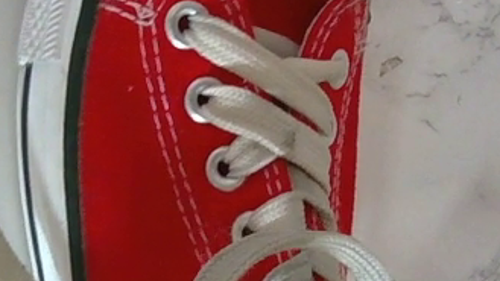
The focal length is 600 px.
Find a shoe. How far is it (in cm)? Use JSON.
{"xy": [198, 12], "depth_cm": 12.5}
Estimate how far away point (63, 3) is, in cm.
12.3
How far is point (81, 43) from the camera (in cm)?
12.1
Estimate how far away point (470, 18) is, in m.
0.254
